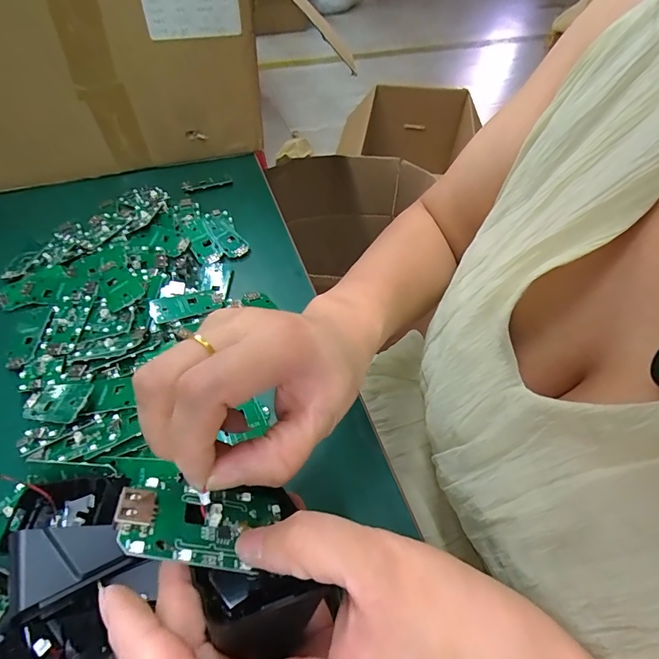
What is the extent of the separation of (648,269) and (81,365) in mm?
377

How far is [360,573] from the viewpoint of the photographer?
0.123 m

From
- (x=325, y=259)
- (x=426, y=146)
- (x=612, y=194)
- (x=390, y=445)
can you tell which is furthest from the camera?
(x=426, y=146)

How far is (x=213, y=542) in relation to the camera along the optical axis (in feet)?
0.467

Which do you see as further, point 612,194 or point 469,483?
point 469,483

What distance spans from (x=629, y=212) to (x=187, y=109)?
1.683 feet

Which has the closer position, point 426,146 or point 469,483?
point 469,483

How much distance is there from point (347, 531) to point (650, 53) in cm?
21.5

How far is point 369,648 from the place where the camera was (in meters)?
0.109

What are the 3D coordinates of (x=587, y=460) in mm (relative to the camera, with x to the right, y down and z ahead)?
(92, 47, 141)

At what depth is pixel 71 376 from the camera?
326mm

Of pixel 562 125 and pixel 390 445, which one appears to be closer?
pixel 562 125

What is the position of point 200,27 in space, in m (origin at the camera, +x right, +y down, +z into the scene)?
(-0.139, -0.326, 0.426)

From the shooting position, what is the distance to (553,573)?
0.157m

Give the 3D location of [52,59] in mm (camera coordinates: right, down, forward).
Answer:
(-279, -272, 397)

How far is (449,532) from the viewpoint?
277 mm

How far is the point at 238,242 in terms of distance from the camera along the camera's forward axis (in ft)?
1.456

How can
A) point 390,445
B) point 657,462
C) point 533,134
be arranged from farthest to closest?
point 390,445
point 533,134
point 657,462

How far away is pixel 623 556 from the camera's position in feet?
0.439

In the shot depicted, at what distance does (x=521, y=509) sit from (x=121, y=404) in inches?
11.09

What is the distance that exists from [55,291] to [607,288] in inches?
17.34

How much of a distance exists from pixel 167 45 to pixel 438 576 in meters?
0.539

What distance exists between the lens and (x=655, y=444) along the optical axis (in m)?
0.123
